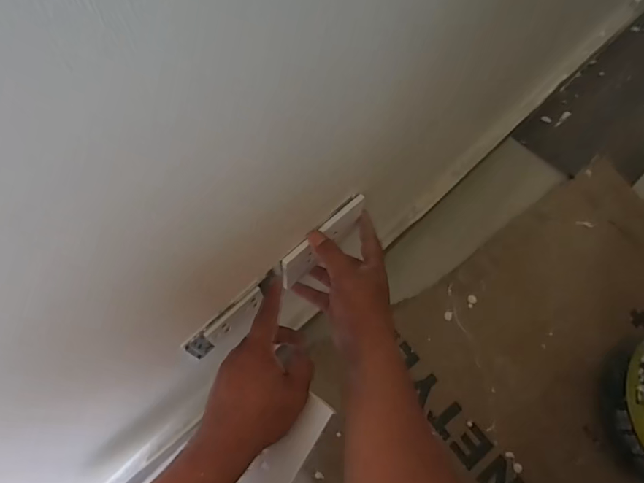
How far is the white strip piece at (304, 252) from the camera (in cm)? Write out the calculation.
Opposite edges: (282, 277), (364, 204)
True size: about 12.4 cm
Size in the image = sqrt((364 - 282)^2 + (277 - 204)^2) = 110 px
Focal length: about 440 px
Distance from the camera = focal length * true size / size in the image = 440 * 12.4 / 110 = 49.6 cm
